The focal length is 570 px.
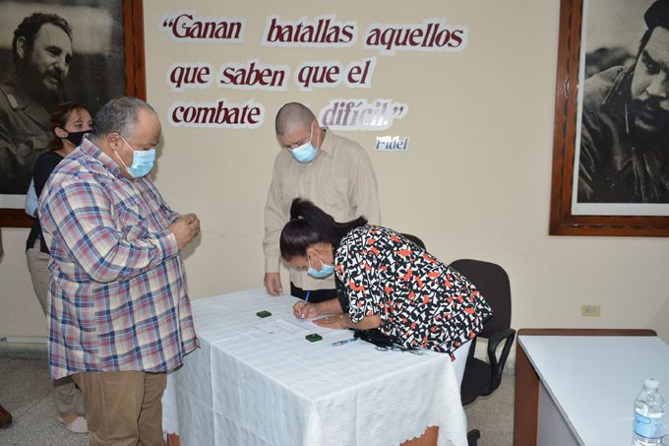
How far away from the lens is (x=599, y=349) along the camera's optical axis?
88.2 inches

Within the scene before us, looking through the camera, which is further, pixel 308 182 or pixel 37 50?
pixel 37 50

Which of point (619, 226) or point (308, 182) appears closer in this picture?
point (308, 182)

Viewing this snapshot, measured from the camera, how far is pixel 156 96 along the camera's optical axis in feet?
12.0

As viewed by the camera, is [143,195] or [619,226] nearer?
[143,195]

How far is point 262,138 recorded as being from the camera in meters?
3.66

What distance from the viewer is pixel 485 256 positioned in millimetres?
3617

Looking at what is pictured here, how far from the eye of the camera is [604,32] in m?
3.31

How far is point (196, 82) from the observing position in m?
3.63

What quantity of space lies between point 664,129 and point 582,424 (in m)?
2.41

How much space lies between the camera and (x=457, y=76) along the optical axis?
3465 millimetres

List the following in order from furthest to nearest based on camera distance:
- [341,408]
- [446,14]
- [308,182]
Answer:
[446,14] > [308,182] > [341,408]

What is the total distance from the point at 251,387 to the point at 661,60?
3.00m

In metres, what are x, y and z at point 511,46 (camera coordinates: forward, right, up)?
(3.41, 1.06, 1.06)

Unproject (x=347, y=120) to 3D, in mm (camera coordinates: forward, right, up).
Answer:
(3559, 83, 642)

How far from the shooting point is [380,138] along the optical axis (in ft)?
11.7

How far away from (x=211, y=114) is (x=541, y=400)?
100 inches

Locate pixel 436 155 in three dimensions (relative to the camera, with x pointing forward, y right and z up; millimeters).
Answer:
(3551, 638, 425)

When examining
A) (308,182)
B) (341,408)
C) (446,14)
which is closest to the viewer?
(341,408)

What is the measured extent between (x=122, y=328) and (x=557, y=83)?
2.81 m

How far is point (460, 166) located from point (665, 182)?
1.22 metres

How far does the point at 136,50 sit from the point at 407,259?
8.36ft

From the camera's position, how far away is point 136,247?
5.69 feet
